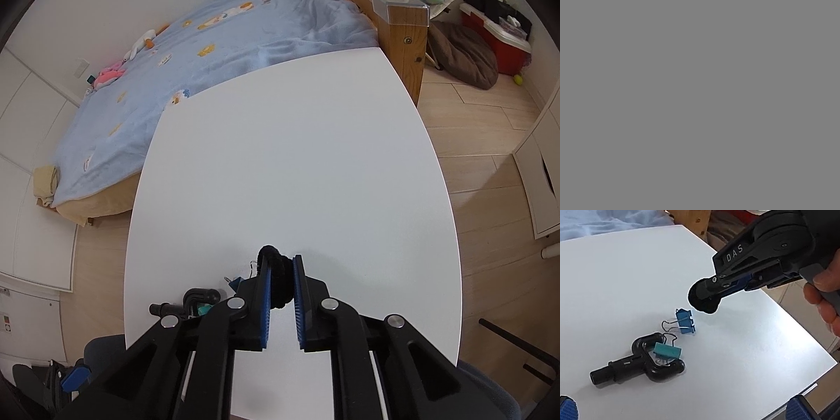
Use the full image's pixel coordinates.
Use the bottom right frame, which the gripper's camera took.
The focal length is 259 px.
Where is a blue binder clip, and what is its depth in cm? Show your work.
Pixel: (687, 321)
Endpoints: (682, 308), (688, 334)
Apparent size = sqrt((688 - 682)^2 + (334 - 308)^2) = 27 px
Actual size: about 2.9 cm
Depth = focal length * actual size / apparent size = 259 * 2.9 / 27 = 27.8 cm
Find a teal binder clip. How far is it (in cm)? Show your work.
Pixel: (666, 351)
Endpoints: (652, 348), (680, 355)
Apparent size = sqrt((680 - 652)^2 + (355 - 348)^2) = 29 px
Actual size: about 2.7 cm
Depth = focal length * actual size / apparent size = 259 * 2.7 / 29 = 24.1 cm
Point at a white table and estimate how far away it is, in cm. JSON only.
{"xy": [594, 279], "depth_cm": 32.4}
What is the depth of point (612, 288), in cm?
31.8
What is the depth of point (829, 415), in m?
0.361
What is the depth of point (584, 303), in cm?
28.9
